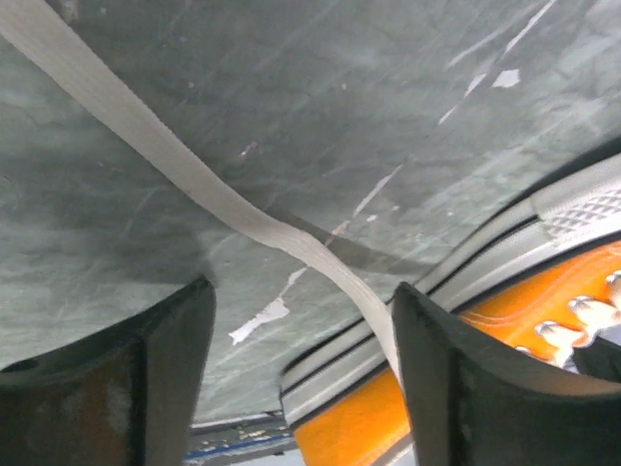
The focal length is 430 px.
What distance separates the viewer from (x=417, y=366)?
110 millimetres

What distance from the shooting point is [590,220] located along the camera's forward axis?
0.499 feet

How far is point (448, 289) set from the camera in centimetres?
19.2

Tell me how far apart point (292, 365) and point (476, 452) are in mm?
184

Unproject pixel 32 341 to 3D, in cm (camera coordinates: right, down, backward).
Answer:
(-9.3, 3.6, -14.6)

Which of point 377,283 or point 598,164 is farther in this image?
point 377,283

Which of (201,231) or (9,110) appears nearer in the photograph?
(9,110)

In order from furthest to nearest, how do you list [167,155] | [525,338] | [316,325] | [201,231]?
1. [316,325]
2. [525,338]
3. [201,231]
4. [167,155]

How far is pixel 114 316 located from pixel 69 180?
0.065 meters

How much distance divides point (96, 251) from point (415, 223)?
0.109 m

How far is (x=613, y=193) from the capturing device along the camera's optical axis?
0.491ft

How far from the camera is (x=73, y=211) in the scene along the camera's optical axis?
0.107 meters

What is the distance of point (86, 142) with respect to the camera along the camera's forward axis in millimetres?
93

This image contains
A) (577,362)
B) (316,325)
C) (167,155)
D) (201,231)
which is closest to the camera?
(167,155)

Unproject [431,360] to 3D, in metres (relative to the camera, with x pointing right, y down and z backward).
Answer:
(0.027, 0.029, -0.096)

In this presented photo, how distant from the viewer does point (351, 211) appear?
145 mm

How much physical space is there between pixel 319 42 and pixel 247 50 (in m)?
0.015

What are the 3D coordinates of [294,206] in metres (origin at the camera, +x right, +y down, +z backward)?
(-0.005, -0.008, -0.133)

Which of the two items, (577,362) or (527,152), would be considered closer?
(527,152)

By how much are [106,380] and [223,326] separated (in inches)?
4.19

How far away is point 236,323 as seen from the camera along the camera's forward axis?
0.598ft

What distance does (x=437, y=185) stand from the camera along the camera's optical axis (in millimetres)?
149

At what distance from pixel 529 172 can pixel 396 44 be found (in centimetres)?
9.2
